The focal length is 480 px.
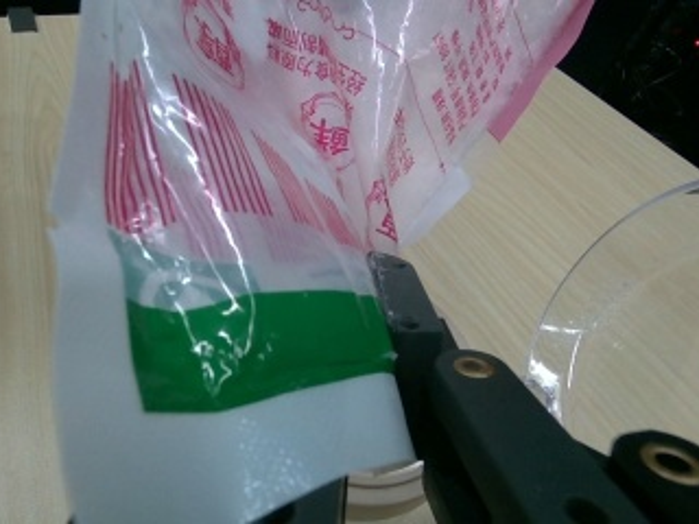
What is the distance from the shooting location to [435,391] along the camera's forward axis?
74 mm

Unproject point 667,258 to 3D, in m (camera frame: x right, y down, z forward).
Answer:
(0.079, -0.001, 0.123)

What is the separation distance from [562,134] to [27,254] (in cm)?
45.2

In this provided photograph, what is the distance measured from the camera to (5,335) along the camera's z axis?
0.226 m

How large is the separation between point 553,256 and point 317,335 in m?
0.306

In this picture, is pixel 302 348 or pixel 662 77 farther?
pixel 662 77

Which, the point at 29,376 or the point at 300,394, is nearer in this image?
the point at 300,394

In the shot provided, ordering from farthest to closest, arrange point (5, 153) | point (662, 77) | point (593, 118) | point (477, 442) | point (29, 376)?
1. point (662, 77)
2. point (593, 118)
3. point (5, 153)
4. point (29, 376)
5. point (477, 442)

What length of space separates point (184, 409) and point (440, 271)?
259 millimetres

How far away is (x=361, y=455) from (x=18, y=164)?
0.333 metres

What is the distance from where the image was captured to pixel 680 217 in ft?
0.378

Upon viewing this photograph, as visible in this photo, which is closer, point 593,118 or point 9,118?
point 9,118

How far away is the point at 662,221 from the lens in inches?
4.66

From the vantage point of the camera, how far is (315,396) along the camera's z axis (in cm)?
7.3

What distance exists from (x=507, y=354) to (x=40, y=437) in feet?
0.793

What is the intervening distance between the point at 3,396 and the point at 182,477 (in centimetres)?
20.2

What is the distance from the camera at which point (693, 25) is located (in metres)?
1.667

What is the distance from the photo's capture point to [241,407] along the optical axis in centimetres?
6.8

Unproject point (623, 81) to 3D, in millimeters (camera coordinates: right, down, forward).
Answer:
(954, -630, 1703)

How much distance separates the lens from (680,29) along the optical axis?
1676 millimetres

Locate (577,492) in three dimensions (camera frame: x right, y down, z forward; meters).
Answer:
(0.025, 0.025, 0.053)

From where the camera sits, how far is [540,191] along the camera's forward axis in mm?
393

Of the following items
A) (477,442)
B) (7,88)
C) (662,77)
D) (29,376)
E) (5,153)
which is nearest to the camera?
(477,442)
